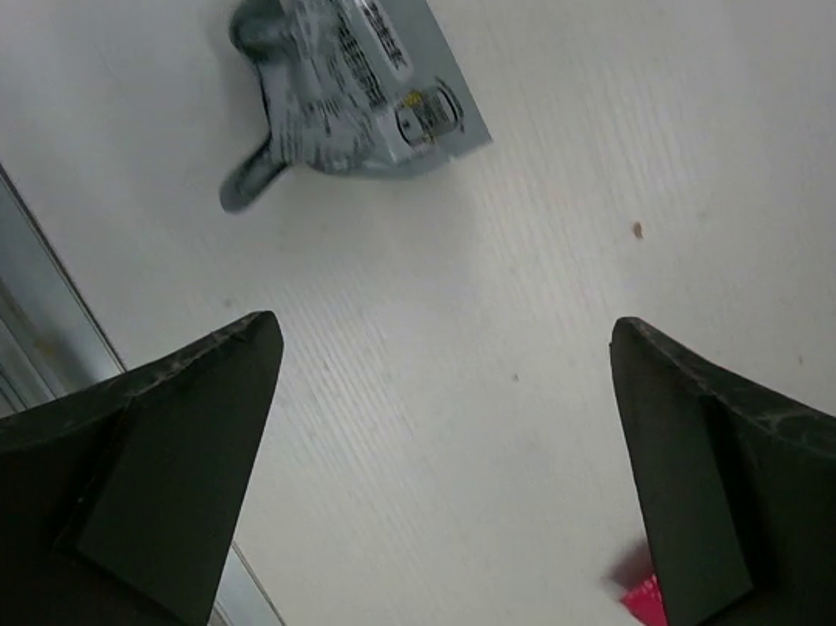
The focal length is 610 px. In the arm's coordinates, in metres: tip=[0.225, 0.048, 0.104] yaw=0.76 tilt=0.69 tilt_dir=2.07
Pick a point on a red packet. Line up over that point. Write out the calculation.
Red packet: pixel (642, 602)
Where the gripper would land: (403, 253)
Error right in the picture ≈ 0.107 m
Error up in the picture ≈ -0.169 m
Picture right, in the arm's axes = (cos(yaw), sin(yaw)) = (cos(0.76), sin(0.76)) = (0.725, 0.689)
Picture up, in the arm's axes = (-sin(yaw), cos(yaw)) = (-0.689, 0.725)
Move = error right × picture right + error up × picture up = 0.107 × (0.725, 0.689) + (-0.169) × (-0.689, 0.725) = (0.194, -0.049) m
Goal = tip + move = (0.225, 0.048) + (0.194, -0.049) = (0.419, -0.001) m
Distance to move = √(0.194² + (-0.049)²) = 0.200 m
Lined up before moving (within 0.02 m)? 0.200 ≥ 0.02, so no
